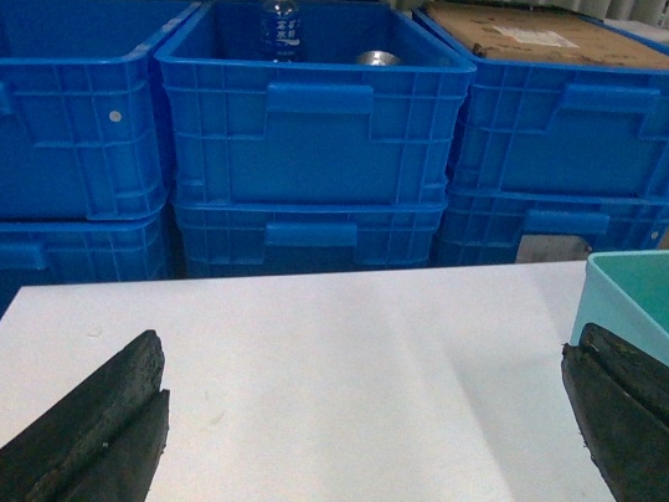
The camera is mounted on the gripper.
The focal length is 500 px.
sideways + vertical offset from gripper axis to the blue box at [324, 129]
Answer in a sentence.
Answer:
It's 0.8 centimetres to the left and 10.9 centimetres down in the gripper's frame.
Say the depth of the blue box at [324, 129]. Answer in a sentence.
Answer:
It's 51.6 centimetres away.
